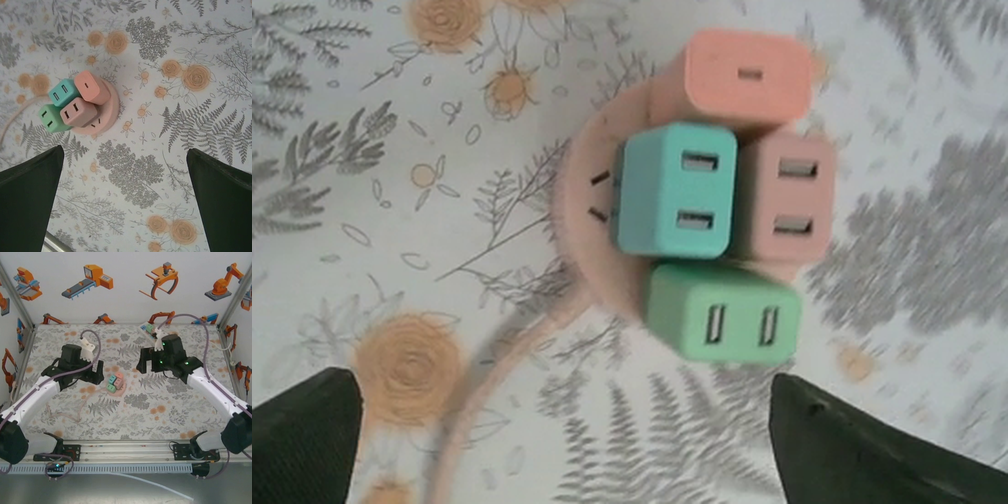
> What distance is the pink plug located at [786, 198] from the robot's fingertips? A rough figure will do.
About 116 mm.
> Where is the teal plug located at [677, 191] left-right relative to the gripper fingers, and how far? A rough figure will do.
35 mm right.
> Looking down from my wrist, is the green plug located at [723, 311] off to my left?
No.
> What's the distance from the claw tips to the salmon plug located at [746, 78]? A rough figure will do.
About 129 mm.
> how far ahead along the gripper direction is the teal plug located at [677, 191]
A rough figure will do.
About 85 mm.
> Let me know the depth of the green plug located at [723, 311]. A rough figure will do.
About 223 mm.
